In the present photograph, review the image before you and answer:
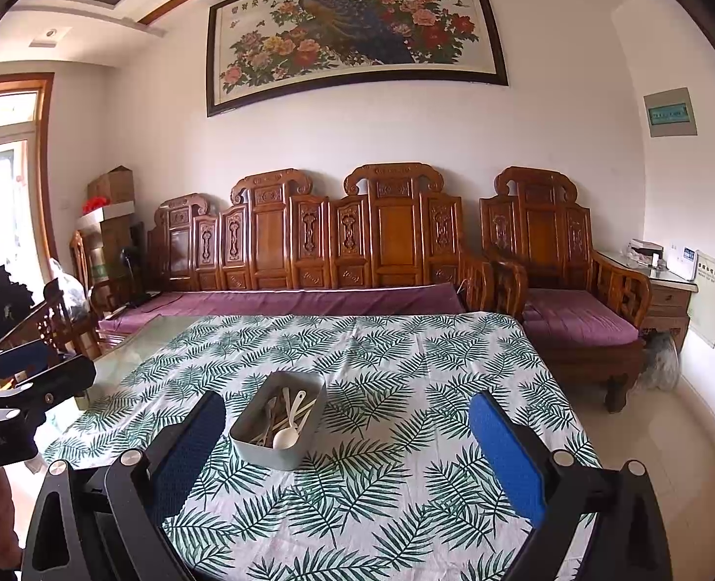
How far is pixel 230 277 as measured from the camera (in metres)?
1.713

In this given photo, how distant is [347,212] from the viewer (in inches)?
61.57

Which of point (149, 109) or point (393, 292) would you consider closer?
point (393, 292)

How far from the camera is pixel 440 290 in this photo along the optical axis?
1.423 m

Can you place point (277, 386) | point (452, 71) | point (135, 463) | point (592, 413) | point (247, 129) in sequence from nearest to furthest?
point (135, 463) → point (277, 386) → point (592, 413) → point (452, 71) → point (247, 129)

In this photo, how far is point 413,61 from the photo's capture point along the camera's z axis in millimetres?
1277

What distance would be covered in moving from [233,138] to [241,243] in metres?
0.674

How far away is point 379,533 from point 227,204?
1.855 m

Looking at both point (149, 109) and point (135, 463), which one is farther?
point (149, 109)

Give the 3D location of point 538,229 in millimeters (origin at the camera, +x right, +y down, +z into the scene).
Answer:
(968, -338, 1385)

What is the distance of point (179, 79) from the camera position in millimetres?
1481

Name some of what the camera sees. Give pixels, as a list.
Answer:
- utensils (286, 421)

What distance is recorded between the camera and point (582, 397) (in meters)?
0.917

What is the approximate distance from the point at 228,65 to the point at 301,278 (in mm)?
1498

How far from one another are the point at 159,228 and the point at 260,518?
6.859ft

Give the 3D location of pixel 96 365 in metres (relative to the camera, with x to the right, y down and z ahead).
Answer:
(-0.859, 0.231, 0.690)

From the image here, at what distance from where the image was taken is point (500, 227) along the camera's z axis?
56.42 inches

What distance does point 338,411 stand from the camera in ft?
1.777
